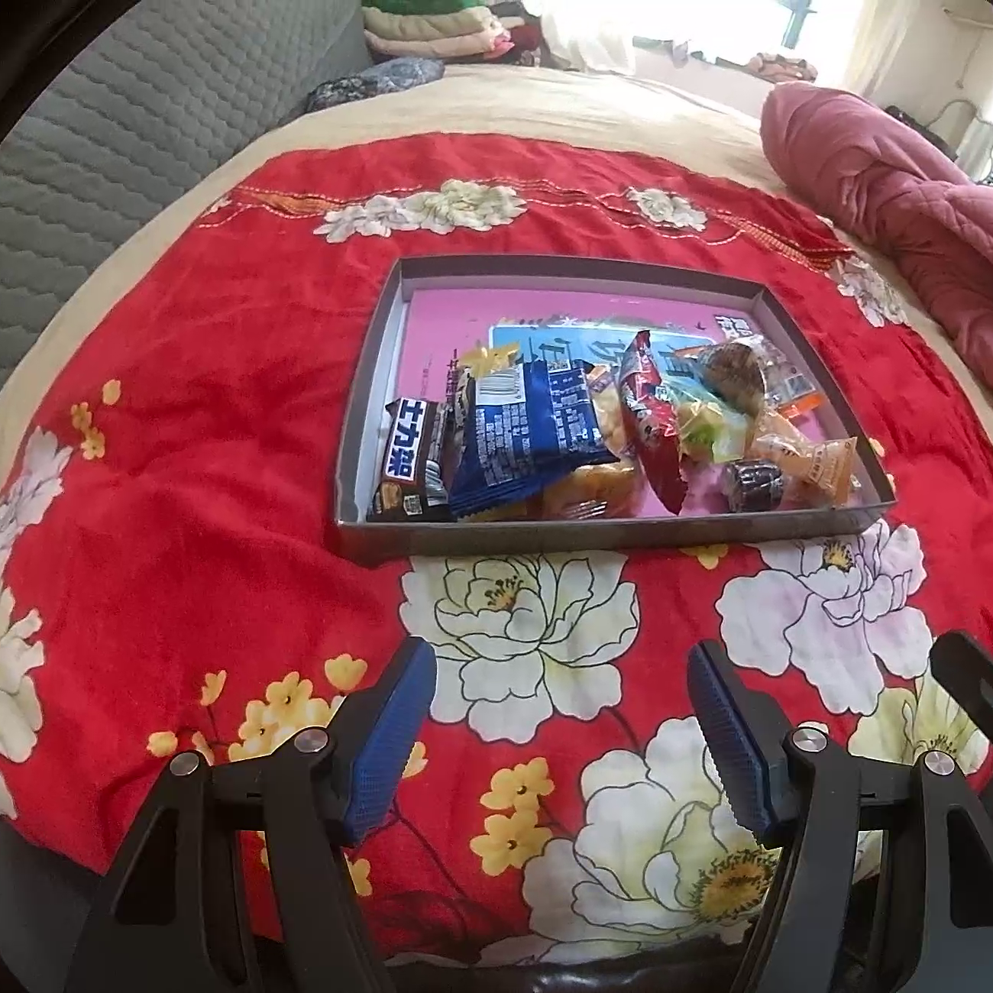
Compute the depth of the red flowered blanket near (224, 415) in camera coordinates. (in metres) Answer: Maybe 0.228 m.
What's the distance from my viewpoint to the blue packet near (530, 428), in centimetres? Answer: The camera is 18.6 cm from the blue packet near (530, 428).
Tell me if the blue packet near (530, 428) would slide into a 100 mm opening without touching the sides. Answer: yep
